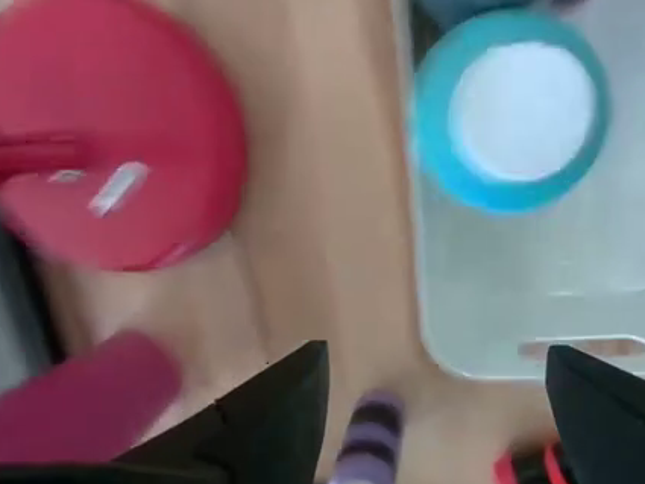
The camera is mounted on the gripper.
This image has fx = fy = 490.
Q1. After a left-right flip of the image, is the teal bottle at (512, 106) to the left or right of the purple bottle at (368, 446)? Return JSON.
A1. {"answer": "left"}

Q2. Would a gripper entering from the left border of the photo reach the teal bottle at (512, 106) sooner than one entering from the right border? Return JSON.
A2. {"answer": "no"}

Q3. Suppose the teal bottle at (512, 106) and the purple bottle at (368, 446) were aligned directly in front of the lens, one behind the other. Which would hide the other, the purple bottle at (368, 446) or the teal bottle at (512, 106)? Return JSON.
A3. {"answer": "the teal bottle"}

